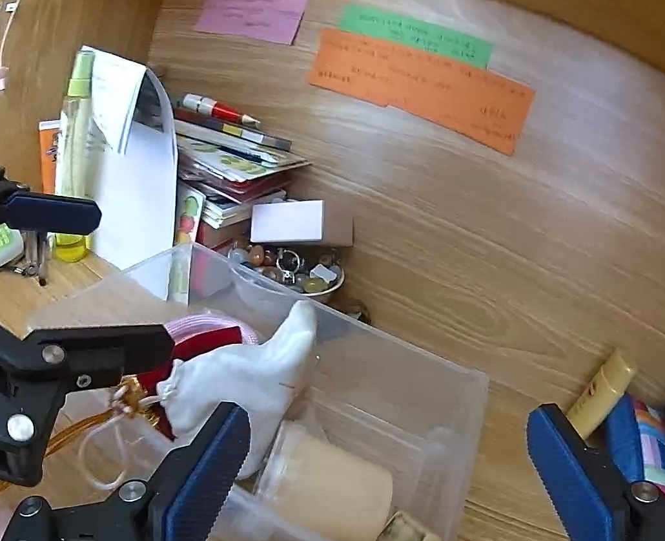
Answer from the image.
Q1. does the camera sit more than 0.4 m from the surface at (301,469)
Answer in JSON.
A1. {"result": false}

Q2. Between the surface at (80,153) and the surface at (664,46), which is nearer the lens? Answer in JSON.
A2. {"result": "surface at (664,46)"}

Q3. Give me the depth of the surface at (654,262). Report lengths in m. Answer in JSON.
A3. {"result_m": 0.269}

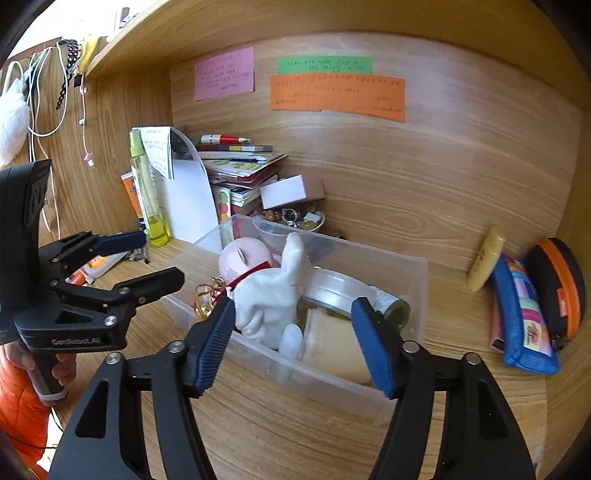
Q4. does the camera sit more than 0.2 m from the surface at (328,228)
Answer in JSON.
A4. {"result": true}

Q5. Between the surface at (315,399) and the surface at (405,225), which is nearer the lens? Answer in JSON.
A5. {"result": "surface at (315,399)"}

Q6. Give me the depth of the surface at (147,123). Report lengths in m. Answer in JSON.
A6. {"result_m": 0.359}

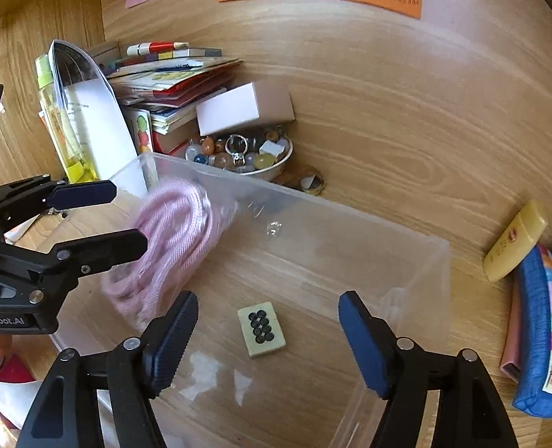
Q7. does the camera sit more than 0.27 m from the surface at (288,387)
Answer in JSON.
A7. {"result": false}

Q8. Between the surface at (253,65) and the surface at (285,278), which is nearer the lens? Answer in JSON.
A8. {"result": "surface at (285,278)"}

Q9. Give me the depth of the surface at (192,229). Report lengths in m. Answer in JSON.
A9. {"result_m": 0.175}

